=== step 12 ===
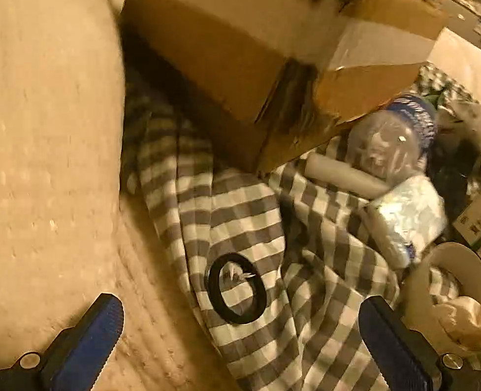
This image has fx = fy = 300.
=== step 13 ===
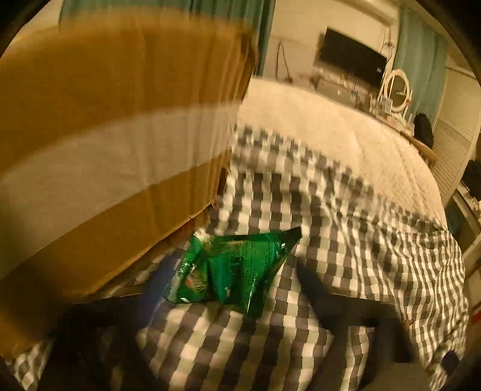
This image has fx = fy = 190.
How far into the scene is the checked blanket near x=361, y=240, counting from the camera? roughly 160 mm
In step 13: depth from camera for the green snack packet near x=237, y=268 roughly 102 mm
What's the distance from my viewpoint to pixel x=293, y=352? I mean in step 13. roughly 88 mm
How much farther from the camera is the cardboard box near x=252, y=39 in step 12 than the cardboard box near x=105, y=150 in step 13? 99 mm
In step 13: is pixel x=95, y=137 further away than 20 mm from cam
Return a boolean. true
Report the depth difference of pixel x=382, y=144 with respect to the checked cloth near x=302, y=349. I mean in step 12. roughly 83 mm
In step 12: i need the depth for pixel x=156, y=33 roughly 200 mm
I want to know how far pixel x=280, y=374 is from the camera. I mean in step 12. roughly 132 mm
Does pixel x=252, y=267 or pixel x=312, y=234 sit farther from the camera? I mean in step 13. pixel x=312, y=234
